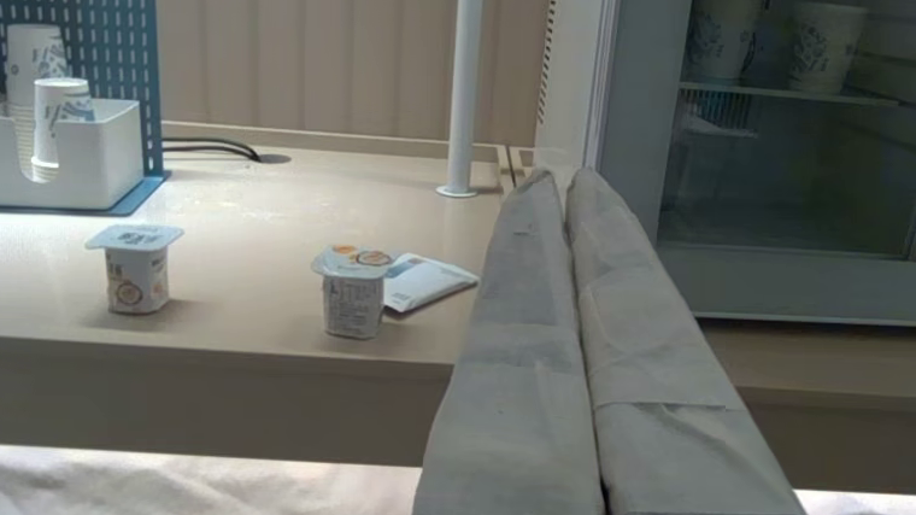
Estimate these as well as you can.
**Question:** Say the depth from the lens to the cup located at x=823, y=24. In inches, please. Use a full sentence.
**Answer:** The estimated depth of the cup located at x=823, y=24 from the camera is 31.0 inches.

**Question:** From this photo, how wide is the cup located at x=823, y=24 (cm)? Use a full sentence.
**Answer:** The real-world width of the cup located at x=823, y=24 is close to 6.2 centimetres.

